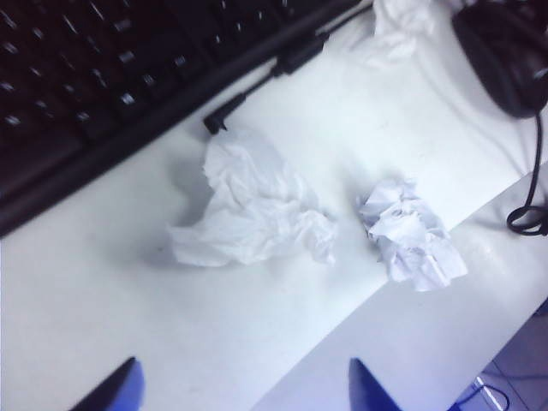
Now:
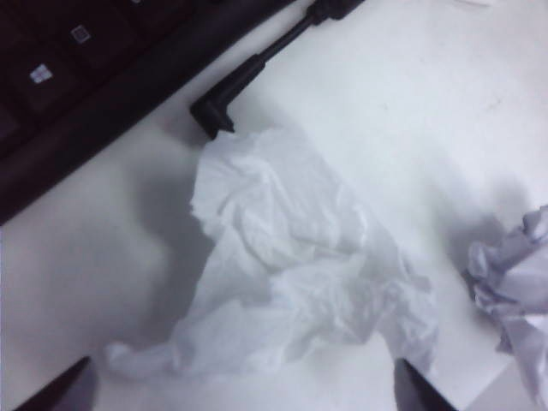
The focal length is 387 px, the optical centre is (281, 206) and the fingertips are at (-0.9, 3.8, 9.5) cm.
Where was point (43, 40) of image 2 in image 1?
[128, 81]
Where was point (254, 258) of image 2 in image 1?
[237, 203]
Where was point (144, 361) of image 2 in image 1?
[180, 232]
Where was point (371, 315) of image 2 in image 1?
[299, 228]
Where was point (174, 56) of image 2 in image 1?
[196, 93]
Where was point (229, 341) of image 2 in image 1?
[223, 229]
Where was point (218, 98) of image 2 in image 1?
[219, 115]
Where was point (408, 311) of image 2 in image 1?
[318, 225]
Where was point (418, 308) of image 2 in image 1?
[324, 225]
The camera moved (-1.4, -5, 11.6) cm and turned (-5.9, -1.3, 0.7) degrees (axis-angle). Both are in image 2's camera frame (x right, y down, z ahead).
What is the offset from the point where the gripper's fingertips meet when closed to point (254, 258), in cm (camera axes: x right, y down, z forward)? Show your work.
In image 1: (237, 203)
Lens distortion: small
Corrected for the turn = (237, 203) rotated by (5.9, 1.3, -0.7) degrees = (245, 164)
Shift in y = 164 - 258 = -94 px
Pixels from centre = 164 - 206 = -42 px
Depth = (focal length * move down - pixels from centre * move ahead) / shift = (387 * (-5) - (-42) * 11.6) / (-94) = (-1935 - (-487.2)) / (-94) = -1447.8 / (-94) = 15.4 cm
Right of the camera = (x - centre x) * depth / focal length = (254 - 281) * 15.4 / 387 = -1.1 cm
Down from the camera = (y - centre y) * depth / focal length = (258 - 206) * 15.4 / 387 = 2.1 cm
Offset = (right, down, depth) - fingertips = (-1.1, 2.1, 15.4) - (-0.9, 3.8, 9.5) = (-0.2, -1.7, 5.9) cm
Between the fingers? no
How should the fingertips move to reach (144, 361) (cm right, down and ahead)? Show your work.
In image 1: (180, 232)
Lens distortion: small
Corrected for the turn = (180, 232) rotated by (5.9, 1.3, -0.7) degrees = (190, 193)
Shift in y = 193 - 361 = -168 px
Pixels from centre = 193 - 206 = -13 px
Depth = (focal length * move down - pixels from centre * move ahead) / shift = (387 * (-5) - (-13) * 11.6) / (-168) = (-1935 - (-150.8)) / (-168) = -1784.2 / (-168) = 10.6 cm
Right of the camera = (x - centre x) * depth / focal length = (144 - 281) * 10.6 / 387 = -3.8 cm
Down from the camera = (y - centre y) * depth / focal length = (361 - 206) * 10.6 / 387 = 4.2 cm
Offset = (right, down, depth) - fingertips = (-3.8, 4.2, 10.6) - (-0.9, 3.8, 9.5) = (-2.9, 0.4, 1.1) cm
Between the fingers? maybe
